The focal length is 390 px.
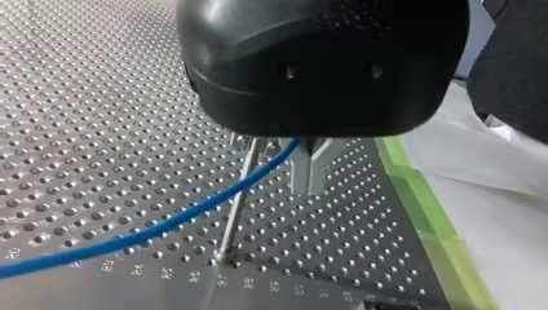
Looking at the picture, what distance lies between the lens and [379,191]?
0.44 m

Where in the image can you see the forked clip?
[310, 169]

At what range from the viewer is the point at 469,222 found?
442mm

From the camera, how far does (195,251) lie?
308mm

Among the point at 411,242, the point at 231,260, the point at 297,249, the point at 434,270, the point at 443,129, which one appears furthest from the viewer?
the point at 443,129

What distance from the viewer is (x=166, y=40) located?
0.62 m

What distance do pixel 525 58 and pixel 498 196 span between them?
38.5 cm

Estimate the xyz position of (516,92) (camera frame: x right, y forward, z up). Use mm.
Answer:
(463, 767, 146)

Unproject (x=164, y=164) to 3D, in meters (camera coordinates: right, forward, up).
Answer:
(-0.110, 0.380, 0.002)

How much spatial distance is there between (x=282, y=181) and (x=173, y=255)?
147 millimetres

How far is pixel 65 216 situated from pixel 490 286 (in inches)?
14.62

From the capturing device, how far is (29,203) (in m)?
0.30

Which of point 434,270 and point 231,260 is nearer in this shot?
point 231,260

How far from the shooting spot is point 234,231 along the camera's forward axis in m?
0.29

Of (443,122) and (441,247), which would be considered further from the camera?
(443,122)

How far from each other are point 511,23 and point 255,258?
760mm

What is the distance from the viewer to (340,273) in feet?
1.07

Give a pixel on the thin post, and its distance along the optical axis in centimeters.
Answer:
[234,213], 28.2 centimeters

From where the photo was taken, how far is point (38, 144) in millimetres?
352
